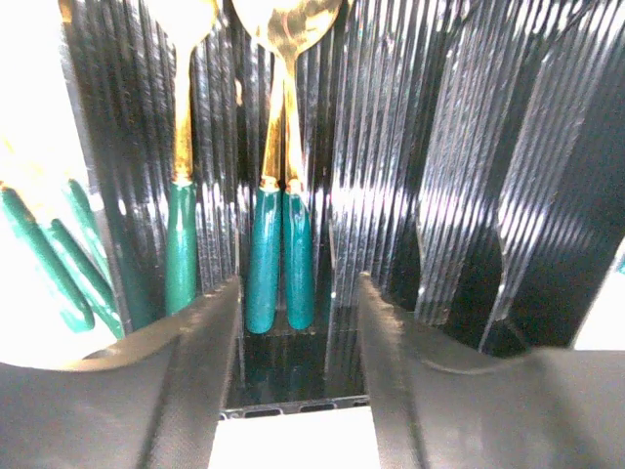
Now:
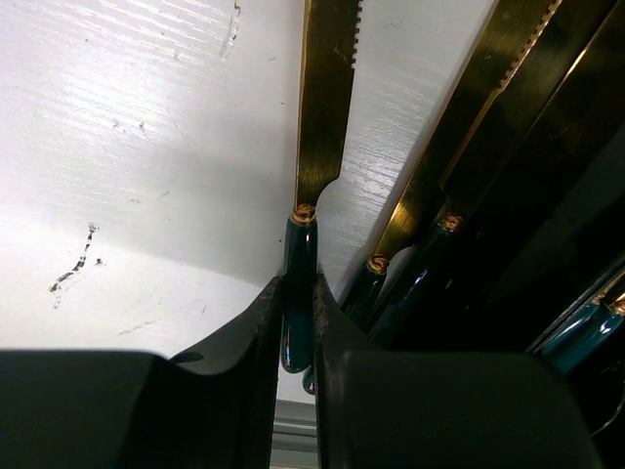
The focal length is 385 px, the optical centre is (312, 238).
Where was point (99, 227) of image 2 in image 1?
out of view
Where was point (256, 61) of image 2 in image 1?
out of view
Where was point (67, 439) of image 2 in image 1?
on the gripper
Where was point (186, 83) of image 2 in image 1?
out of view
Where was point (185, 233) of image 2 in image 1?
out of view
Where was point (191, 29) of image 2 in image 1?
out of view
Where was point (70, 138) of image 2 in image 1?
out of view
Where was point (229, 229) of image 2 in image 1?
out of view
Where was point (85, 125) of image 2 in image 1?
out of view
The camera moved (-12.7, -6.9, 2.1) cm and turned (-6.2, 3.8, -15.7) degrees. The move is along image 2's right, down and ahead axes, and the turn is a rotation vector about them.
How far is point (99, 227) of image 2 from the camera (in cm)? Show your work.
Same point in image 1: out of view, so can't triangulate
Depth by eye ≈ 12.8 cm
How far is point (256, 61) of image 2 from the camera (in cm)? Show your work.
Same point in image 1: out of view, so can't triangulate
Depth by eye ≈ 9.9 cm
